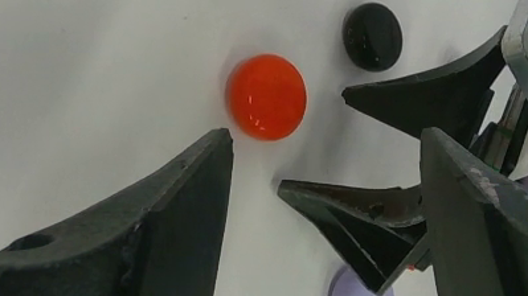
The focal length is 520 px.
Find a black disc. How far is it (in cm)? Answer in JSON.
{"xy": [372, 37], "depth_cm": 35.5}
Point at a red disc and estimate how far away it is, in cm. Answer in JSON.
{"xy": [266, 90], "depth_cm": 28.6}
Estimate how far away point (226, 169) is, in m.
0.140
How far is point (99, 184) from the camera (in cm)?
23.5
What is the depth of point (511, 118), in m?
0.245
